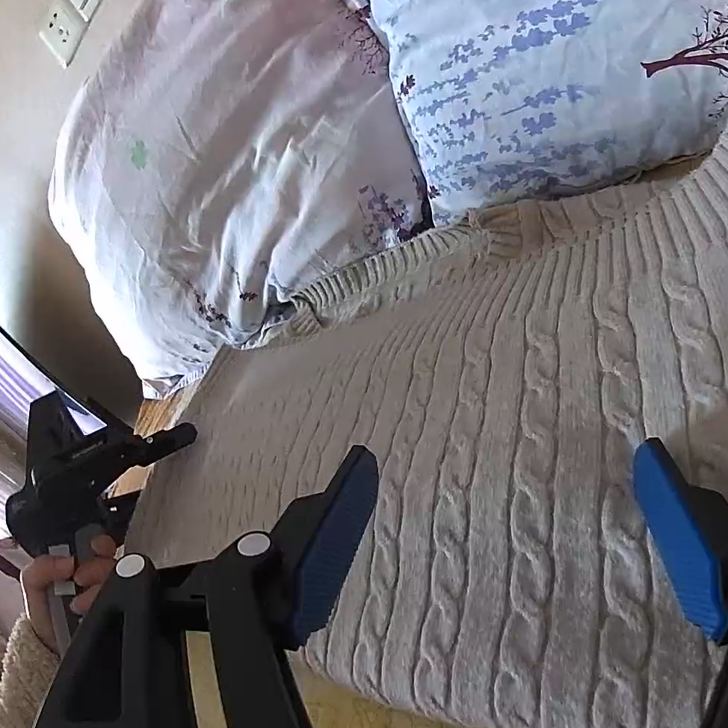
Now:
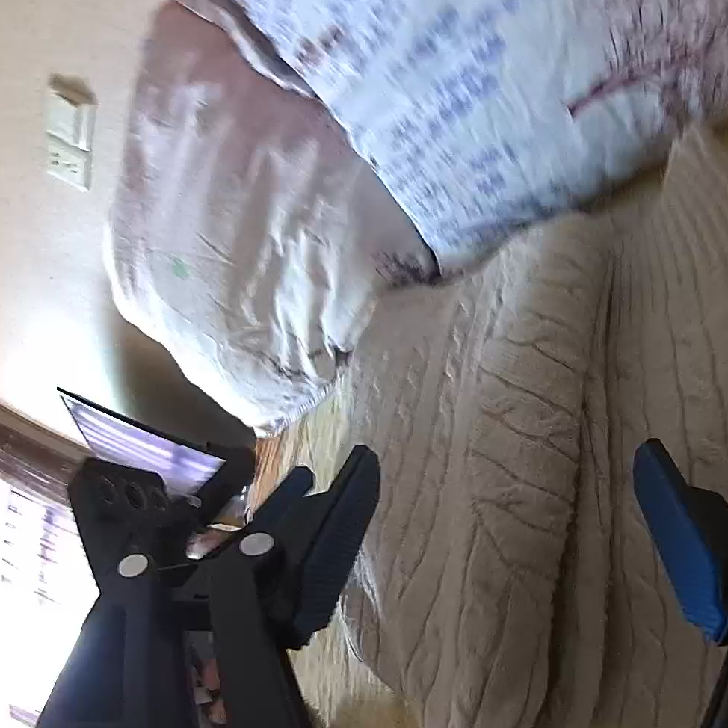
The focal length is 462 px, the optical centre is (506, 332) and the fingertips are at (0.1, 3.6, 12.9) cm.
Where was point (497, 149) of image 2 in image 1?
[560, 88]
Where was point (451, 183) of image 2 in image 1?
[494, 113]
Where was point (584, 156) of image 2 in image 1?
[644, 117]
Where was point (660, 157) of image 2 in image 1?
[704, 142]
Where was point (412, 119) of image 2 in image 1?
[478, 41]
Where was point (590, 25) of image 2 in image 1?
[693, 1]
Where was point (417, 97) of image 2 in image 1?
[496, 19]
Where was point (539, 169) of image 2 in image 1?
[596, 117]
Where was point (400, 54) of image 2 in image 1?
out of view
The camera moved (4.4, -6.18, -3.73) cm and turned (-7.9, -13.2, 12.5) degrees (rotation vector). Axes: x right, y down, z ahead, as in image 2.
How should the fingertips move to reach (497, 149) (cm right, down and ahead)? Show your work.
Match in image 1: (560, 88)
Lens distortion: too large to triangulate
Depth by eye ≈ 20.9 cm
Right of the camera ≈ -0.4 cm
Down from the camera ≈ -8.8 cm
From the fingertips = (right, down, depth) - fingertips = (-0.4, -8.8, 20.9) - (0.1, 3.6, 12.9) = (-0.5, -12.4, 8.0) cm
Between the fingers? no
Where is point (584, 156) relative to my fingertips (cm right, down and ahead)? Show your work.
Match in image 1: (644, 117)
Lens distortion: too large to triangulate
Depth by eye ≈ 19.7 cm
Right of the camera ≈ 3.5 cm
Down from the camera ≈ -8.0 cm
From the fingertips = (right, down, depth) - fingertips = (3.5, -8.0, 19.7) - (0.1, 3.6, 12.9) = (3.4, -11.6, 6.8) cm
Between the fingers? no
